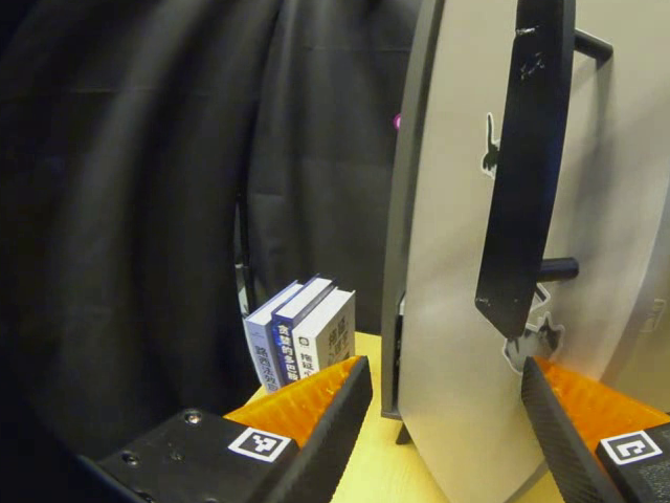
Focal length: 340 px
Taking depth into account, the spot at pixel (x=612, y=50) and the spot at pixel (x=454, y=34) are 180 mm apart.
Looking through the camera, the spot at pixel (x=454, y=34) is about 205 mm away.
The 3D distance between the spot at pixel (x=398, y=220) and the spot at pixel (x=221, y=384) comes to 617 mm.
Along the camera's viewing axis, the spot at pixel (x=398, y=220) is 309 mm out.
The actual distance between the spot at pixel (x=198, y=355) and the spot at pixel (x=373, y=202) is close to 506 mm.
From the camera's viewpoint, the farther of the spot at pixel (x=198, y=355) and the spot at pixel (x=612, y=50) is the spot at pixel (x=198, y=355).
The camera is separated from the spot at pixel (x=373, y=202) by 658 mm.
